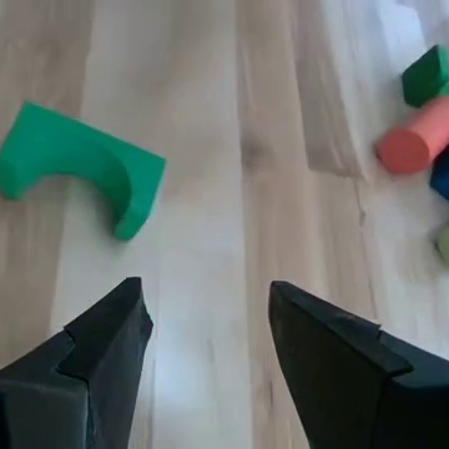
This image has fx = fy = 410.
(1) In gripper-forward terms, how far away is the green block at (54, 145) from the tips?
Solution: Looks like 6.8 centimetres.
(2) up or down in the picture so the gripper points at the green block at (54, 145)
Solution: I'd say up.
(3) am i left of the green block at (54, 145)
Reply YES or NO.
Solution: NO
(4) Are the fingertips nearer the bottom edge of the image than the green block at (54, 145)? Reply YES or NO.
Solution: YES.
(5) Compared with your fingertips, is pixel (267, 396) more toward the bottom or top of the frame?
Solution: Pixel (267, 396) is nearer the bottom of the frame than the fingertips.
